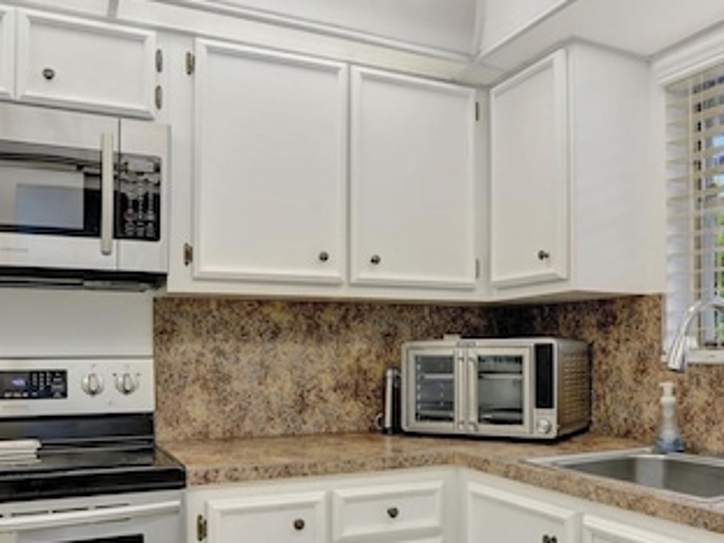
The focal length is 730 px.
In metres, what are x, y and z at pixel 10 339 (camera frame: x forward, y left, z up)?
(2.28, 1.03, -0.21)

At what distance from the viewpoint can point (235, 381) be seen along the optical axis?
2.53m

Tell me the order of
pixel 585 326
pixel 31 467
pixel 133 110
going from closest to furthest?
pixel 31 467, pixel 133 110, pixel 585 326

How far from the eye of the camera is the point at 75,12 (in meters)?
2.20

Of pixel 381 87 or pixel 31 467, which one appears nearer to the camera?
pixel 31 467

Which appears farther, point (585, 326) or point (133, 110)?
point (585, 326)

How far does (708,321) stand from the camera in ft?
7.18

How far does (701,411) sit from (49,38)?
6.92 ft

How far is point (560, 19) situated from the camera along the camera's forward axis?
7.04 feet

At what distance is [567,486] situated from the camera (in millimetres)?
1652

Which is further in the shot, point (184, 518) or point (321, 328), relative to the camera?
point (321, 328)

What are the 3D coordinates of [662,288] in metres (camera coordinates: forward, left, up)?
(2.29, -0.97, -0.06)

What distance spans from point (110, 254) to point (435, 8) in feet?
4.09

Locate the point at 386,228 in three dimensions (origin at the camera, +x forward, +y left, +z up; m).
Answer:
(2.47, -0.09, 0.13)

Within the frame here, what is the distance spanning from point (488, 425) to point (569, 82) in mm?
1099

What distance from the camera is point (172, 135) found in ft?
7.35

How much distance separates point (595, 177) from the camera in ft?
7.42

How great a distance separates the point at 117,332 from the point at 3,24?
897 millimetres

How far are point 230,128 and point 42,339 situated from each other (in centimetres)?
85

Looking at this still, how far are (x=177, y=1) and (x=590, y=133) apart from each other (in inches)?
48.9

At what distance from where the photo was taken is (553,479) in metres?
1.70

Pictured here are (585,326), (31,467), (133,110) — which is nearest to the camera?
(31,467)

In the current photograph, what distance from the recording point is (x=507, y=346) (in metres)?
2.35
